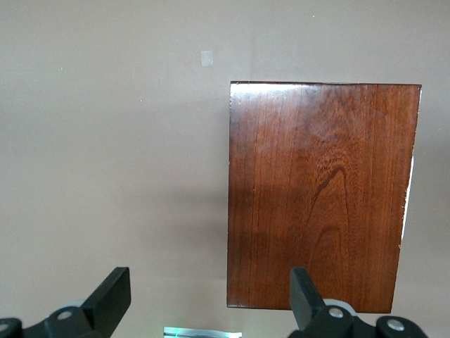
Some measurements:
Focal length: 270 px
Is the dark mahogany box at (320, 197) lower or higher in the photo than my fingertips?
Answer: higher
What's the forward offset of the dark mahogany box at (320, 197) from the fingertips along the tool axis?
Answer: ~0.23 m
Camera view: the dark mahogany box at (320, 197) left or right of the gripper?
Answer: right
